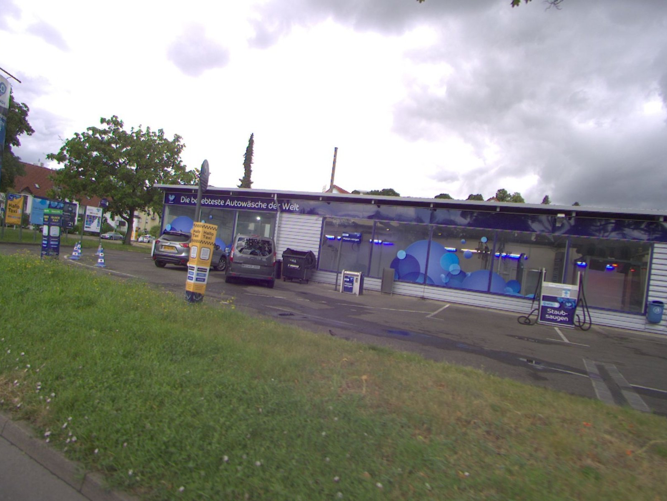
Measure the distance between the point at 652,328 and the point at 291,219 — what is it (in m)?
14.6

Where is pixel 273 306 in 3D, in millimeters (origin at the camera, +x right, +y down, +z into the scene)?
(-1524, 1360, 10364)

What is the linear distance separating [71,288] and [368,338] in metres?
5.16

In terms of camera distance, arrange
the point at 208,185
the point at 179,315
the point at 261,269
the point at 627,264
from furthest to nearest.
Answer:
the point at 627,264, the point at 261,269, the point at 208,185, the point at 179,315

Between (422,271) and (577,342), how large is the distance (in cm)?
710

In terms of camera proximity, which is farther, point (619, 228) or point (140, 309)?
point (619, 228)

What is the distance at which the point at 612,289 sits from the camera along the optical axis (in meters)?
18.8

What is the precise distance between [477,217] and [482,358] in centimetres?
1079

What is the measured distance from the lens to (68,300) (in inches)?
229

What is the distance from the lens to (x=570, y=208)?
49.7 ft

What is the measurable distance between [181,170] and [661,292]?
31.9 meters

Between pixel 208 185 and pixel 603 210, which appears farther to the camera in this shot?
pixel 603 210

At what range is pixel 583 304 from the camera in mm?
16305

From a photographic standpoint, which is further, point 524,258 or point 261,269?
point 524,258

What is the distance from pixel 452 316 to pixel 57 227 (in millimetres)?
11677

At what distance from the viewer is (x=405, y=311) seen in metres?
13.4

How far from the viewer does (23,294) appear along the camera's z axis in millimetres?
5892

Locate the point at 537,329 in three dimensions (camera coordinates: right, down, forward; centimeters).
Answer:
(621, 233, 1286)

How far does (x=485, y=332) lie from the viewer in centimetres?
1101

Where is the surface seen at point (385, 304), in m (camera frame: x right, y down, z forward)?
(1.85, 1.86, 14.74)

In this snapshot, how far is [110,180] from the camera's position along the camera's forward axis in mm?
29445

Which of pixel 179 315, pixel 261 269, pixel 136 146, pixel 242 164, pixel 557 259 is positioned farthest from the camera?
pixel 242 164

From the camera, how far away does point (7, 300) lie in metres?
5.47
